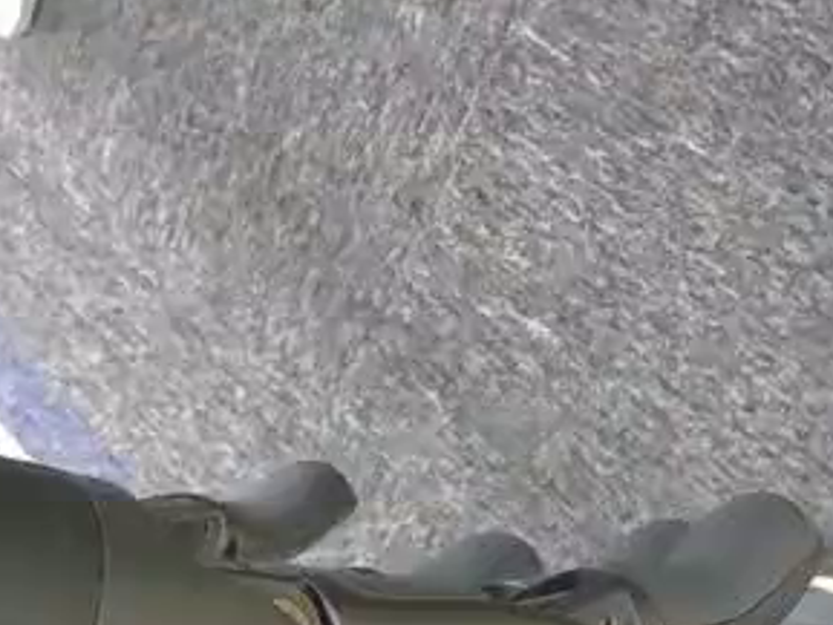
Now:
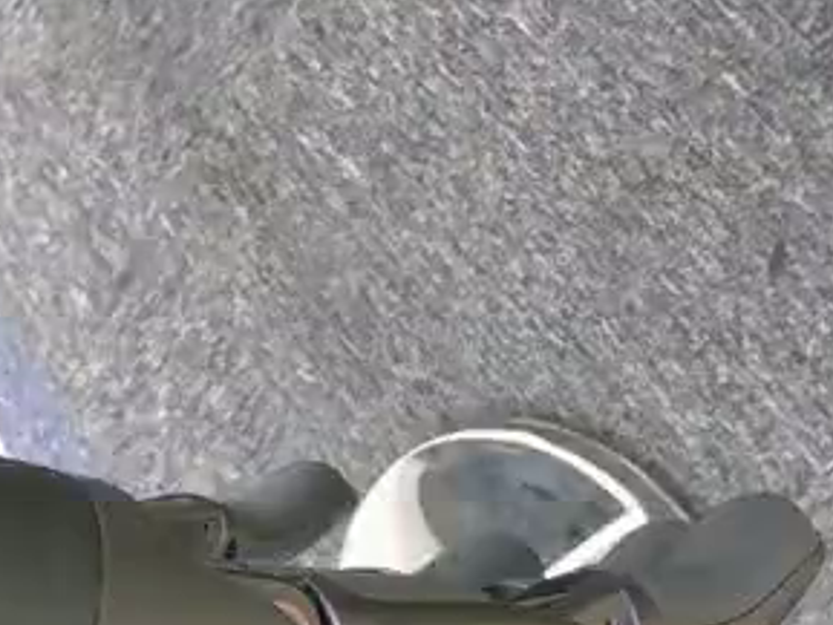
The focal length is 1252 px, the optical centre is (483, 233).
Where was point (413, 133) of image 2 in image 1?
[598, 279]
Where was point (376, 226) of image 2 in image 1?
[575, 382]
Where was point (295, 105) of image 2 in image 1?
[469, 276]
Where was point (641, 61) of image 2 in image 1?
[828, 155]
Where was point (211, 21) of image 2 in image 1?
[368, 210]
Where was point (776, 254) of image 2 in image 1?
out of view
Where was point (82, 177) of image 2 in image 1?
[260, 393]
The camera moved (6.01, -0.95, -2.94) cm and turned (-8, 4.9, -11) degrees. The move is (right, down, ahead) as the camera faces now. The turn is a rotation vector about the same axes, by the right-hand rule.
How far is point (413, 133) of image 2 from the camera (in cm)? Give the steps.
Match in image 1: (598, 279)
Lens distortion: small
Without the rotation = (598, 279) rotated by (8, -4.9, 11) degrees = (497, 116)
Parallax in x = 497 - 413 = 84 px
Pixels from centre = 497 - 483 = 14 px
Depth = (focal length * move right - pixels from centre * move ahead) / parallax = (1252 * 6.01 - 14 * (-2.94)) / 84 = (7524.52 - (-41.16)) / 84 = 7565.68 / 84 = 90.1 cm
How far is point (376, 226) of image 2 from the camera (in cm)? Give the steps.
Match in image 1: (575, 382)
Lens distortion: small
Without the rotation = (575, 382) rotated by (8, -4.9, 11) degrees = (455, 212)
Parallax in x = 455 - 376 = 79 px
Pixels from centre = 455 - 483 = -28 px
Depth = (focal length * move right - pixels from centre * move ahead) / parallax = (1252 * 6.01 - (-28) * (-2.94)) / 79 = (7524.52 - 82.32) / 79 = 7442.2 / 79 = 94.2 cm
